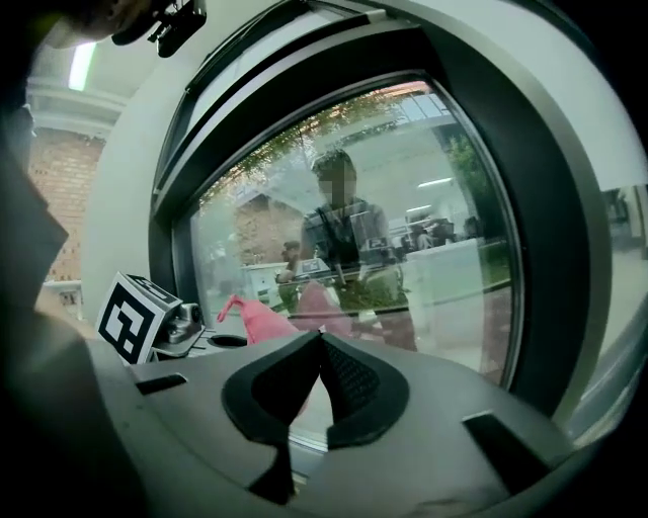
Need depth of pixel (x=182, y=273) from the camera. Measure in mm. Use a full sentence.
From the viewpoint of this photo, pixel (x=182, y=273) is 487 millimetres away.

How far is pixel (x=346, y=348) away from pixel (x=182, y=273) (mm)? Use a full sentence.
In the real scene, pixel (x=346, y=348) and pixel (x=182, y=273) are separated by 698 millimetres, point to point.

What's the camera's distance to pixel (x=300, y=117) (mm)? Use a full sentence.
Pixel (x=300, y=117) appears at a camera distance of 227 millimetres.

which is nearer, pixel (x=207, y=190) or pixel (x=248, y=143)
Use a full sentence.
The nearer to the camera, of pixel (x=207, y=190) and pixel (x=248, y=143), is pixel (x=248, y=143).

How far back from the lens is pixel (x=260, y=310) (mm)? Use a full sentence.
Seen from the camera, pixel (x=260, y=310) lies at a depth of 154 millimetres.

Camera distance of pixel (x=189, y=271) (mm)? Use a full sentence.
Seen from the camera, pixel (x=189, y=271) lies at a depth of 510 millimetres.

